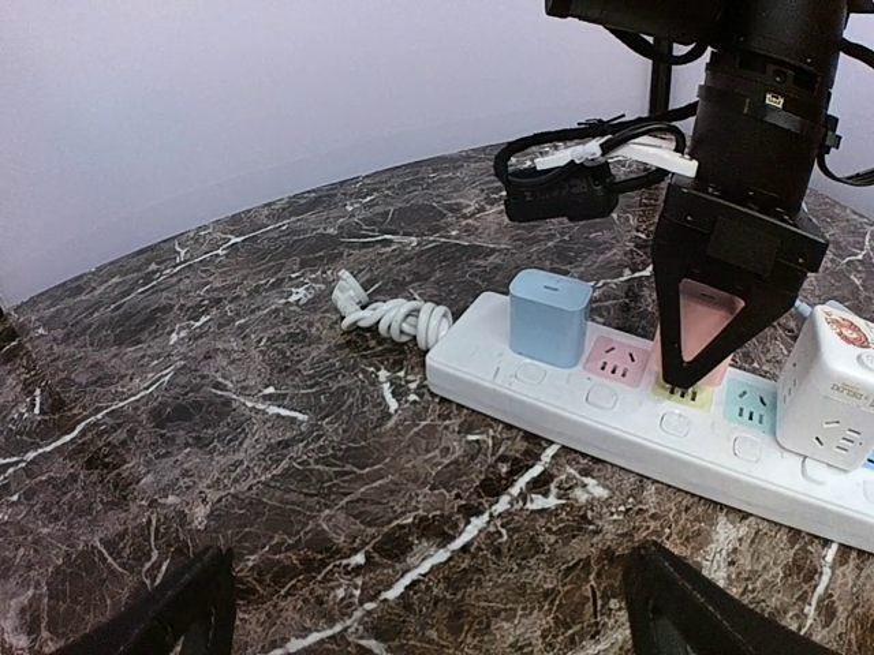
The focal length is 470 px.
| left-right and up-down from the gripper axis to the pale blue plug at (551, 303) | 6.0 cm to the right, 0.5 cm up |
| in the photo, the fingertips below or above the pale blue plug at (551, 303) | below |
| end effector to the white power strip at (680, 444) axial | 10.0 cm |
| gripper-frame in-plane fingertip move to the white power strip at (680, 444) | 12.2 cm to the right, 4.7 cm down |
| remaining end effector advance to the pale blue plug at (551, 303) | 15.5 cm |
